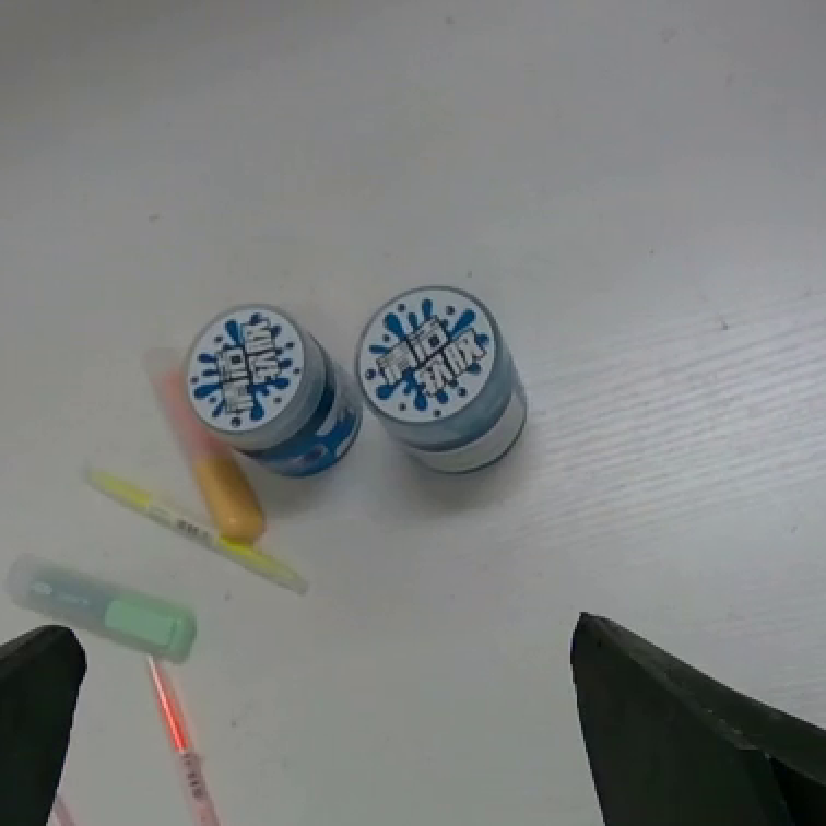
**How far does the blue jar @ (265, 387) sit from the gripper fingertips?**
roughly 248 mm

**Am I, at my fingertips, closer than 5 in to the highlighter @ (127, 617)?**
No

